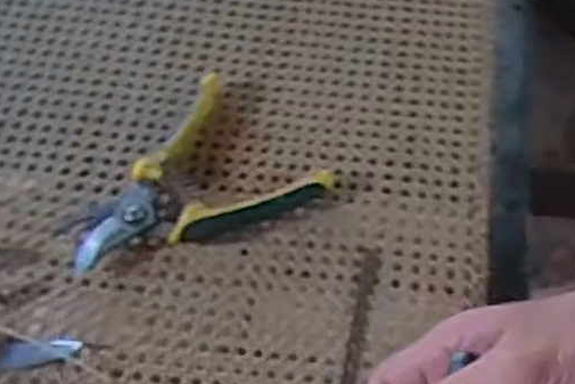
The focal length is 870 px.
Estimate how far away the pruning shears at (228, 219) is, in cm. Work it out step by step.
Edge pixels: (222, 87), (72, 260)
Real span across the line of sight ≈ 16.5 cm
Apparent span = √((222 − 72)² + (260 − 87)²) = 229 px
Depth = focal length × real span / apparent span = 870 × 16.5 / 229 = 62.7 cm
